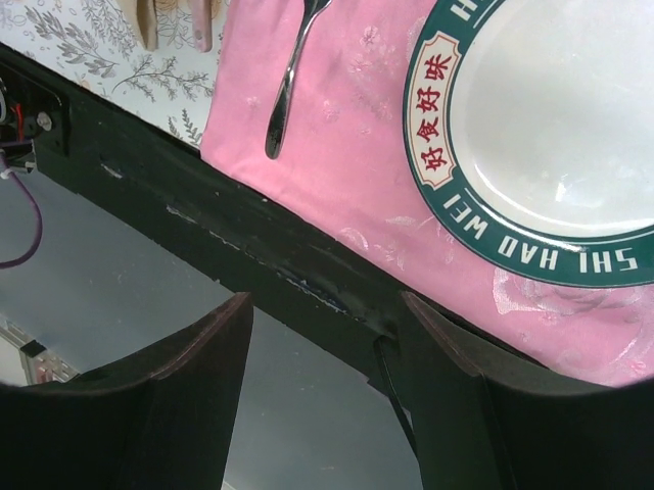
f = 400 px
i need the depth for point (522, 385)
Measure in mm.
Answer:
65 millimetres.
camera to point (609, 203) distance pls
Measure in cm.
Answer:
22.7 centimetres.
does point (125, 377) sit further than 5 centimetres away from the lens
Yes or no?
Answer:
Yes.
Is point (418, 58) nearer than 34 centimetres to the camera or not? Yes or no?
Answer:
Yes.
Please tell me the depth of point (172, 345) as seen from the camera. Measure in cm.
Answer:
9.3 centimetres.
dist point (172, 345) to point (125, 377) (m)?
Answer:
0.022 metres.
